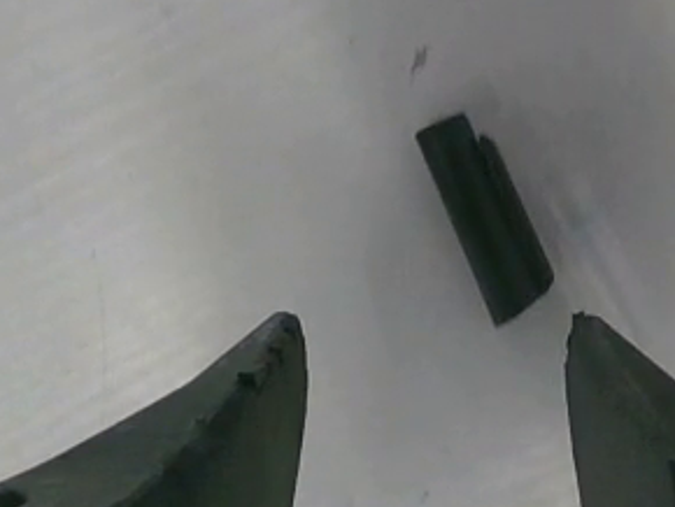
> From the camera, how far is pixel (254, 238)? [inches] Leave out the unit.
7.3
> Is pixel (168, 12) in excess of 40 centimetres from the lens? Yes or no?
No.
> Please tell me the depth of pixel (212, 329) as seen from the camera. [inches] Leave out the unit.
7.5
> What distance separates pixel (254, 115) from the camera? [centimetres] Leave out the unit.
18.2
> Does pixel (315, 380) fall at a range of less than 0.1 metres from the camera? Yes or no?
No.
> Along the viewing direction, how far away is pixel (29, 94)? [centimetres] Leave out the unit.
18.7
